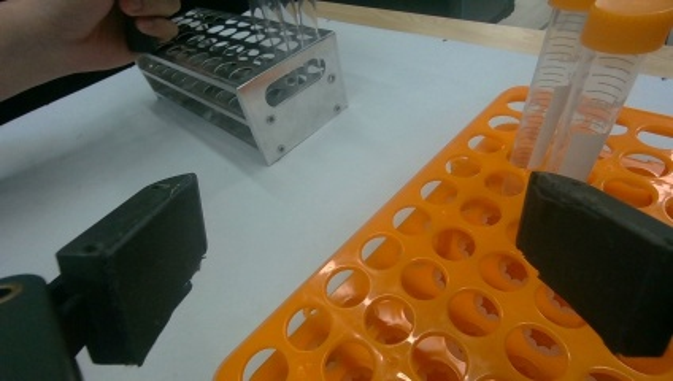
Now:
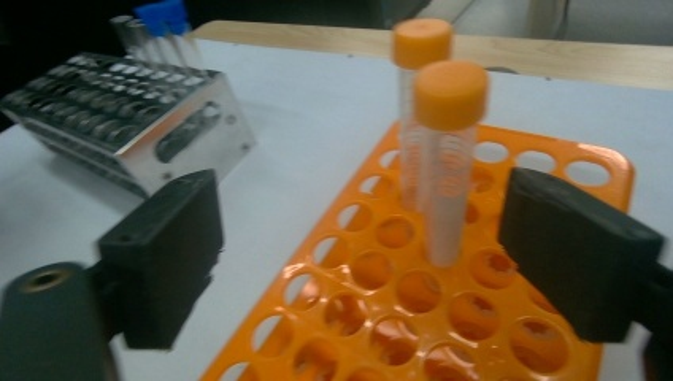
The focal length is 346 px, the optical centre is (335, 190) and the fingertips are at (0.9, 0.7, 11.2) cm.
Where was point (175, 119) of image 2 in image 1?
[286, 67]
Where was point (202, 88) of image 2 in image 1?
[313, 43]
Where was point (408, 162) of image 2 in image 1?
[532, 109]
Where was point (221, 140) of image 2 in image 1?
[319, 97]
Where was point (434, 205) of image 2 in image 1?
[570, 142]
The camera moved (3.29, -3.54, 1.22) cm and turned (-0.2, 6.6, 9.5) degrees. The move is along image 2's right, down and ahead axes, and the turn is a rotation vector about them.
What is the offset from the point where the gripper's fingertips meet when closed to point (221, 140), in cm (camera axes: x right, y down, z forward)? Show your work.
Match in image 1: (319, 97)
Lens distortion: small
Without the rotation = (319, 97) rotated by (0.2, -6.6, -9.5) degrees = (263, 102)
Shift in x = 263 - 221 = 42 px
Pixels from centre = 263 - 335 = -72 px
Depth = (focal length * move right - pixels from centre * move ahead) / shift = (346 * 3.29 - (-72) * 1.22) / 42 = (1138.34 - (-87.84)) / 42 = 1226.18 / 42 = 29.2 cm
Right of the camera = (x - centre x) * depth / focal length = (221 - 335) * 29.2 / 346 = -9.6 cm
Down from the camera = (y - centre y) * depth / focal length = (140 - 190) * 29.2 / 346 = -4.2 cm
From the fingertips = (right, down, depth) - fingertips = (-9.6, -4.2, 29.2) - (0.9, 0.7, 11.2) = (-10.5, -4.9, 18.0) cm
Between the fingers? no
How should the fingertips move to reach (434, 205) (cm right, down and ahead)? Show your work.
Match in image 1: (570, 142)
Lens distortion: small
Without the rotation = (570, 142) rotated by (0.2, -6.6, -9.5) degrees = (506, 111)
Shift in y = 111 - 205 = -94 px
Pixels from centre = 111 - 190 = -79 px
Depth = (focal length * move down - pixels from centre * move ahead) / shift = (346 * (-3.54) - (-79) * 1.22) / (-94) = (-1224.84 - (-96.38)) / (-94) = -1128.46 / (-94) = 12.0 cm
Right of the camera = (x - centre x) * depth / focal length = (434 - 335) * 12.0 / 346 = 3.4 cm
Down from the camera = (y - centre y) * depth / focal length = (205 - 190) * 12.0 / 346 = 0.5 cm
From the fingertips = (right, down, depth) - fingertips = (3.4, 0.5, 12.0) - (0.9, 0.7, 11.2) = (2.5, -0.2, 0.8) cm
Between the fingers? maybe
